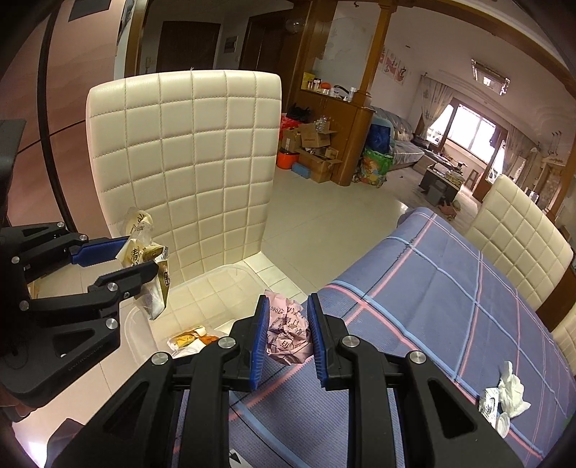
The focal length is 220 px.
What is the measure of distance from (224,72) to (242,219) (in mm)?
346

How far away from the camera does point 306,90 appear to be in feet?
6.536

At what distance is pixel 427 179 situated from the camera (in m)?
2.634

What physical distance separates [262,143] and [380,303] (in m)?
0.382

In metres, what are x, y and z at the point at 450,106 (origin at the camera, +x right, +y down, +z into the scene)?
(3.954, -3.381, 3.476)

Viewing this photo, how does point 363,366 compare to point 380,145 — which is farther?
point 380,145

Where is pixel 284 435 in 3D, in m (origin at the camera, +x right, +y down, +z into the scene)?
(-0.003, 0.142, 0.120)

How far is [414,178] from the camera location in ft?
10.542

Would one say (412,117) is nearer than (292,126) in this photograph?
No

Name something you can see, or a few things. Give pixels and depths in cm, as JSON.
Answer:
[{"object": "bin", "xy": [216, 284], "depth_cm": 56.2}, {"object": "crumpled pink paper ball", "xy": [288, 333], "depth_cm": 9.9}]

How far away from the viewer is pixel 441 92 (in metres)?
3.405

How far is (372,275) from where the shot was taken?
26.3cm

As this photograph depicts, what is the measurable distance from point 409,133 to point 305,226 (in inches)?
180.22

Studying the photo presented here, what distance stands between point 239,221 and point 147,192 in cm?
24.5

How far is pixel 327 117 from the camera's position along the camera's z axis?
196.7 centimetres

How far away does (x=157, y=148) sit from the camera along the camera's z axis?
30.4cm

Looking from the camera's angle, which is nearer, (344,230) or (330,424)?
(330,424)

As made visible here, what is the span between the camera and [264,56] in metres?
2.328
